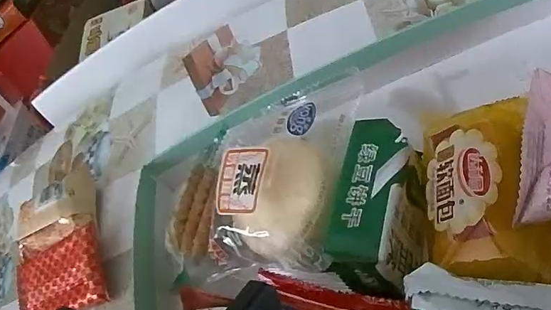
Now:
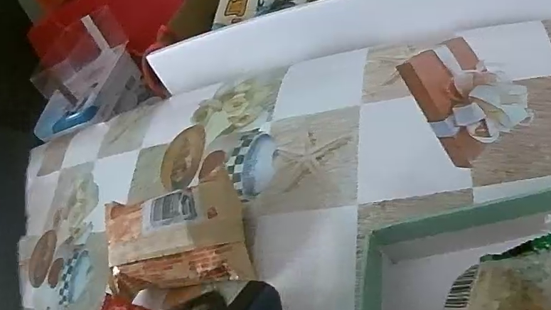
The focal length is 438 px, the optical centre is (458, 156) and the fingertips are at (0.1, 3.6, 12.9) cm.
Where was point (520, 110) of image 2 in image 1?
[253, 64]
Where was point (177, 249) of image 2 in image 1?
[52, 222]
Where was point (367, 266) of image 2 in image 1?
[141, 189]
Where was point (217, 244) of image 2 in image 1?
[72, 214]
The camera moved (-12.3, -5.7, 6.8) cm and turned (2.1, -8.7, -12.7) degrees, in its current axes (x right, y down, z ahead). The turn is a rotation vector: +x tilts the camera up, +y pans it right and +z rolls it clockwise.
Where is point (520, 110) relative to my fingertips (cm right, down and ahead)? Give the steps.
In image 1: (253, 64)
Lens distortion: too large to triangulate
Depth ≈ 24.8 cm
Right of the camera = (x - centre x) · depth / focal length = (520 - 458) · 24.8 / 438 = 3.5 cm
Down from the camera = (y - centre y) · depth / focal length = (110 - 156) · 24.8 / 438 = -2.6 cm
Offset = (right, down, depth) - fingertips = (3.5, -2.6, 24.8) - (0.1, 3.6, 12.9) = (3.4, -6.2, 11.9) cm
Between the fingers? no
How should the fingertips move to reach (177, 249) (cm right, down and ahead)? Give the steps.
In image 1: (52, 222)
Lens distortion: too large to triangulate
Depth ≈ 18.9 cm
Right of the camera ≈ -14.5 cm
Down from the camera ≈ 4.8 cm
Offset = (right, down, depth) - fingertips = (-14.5, 4.8, 18.9) - (0.1, 3.6, 12.9) = (-14.6, 1.2, 6.0) cm
Between the fingers? no
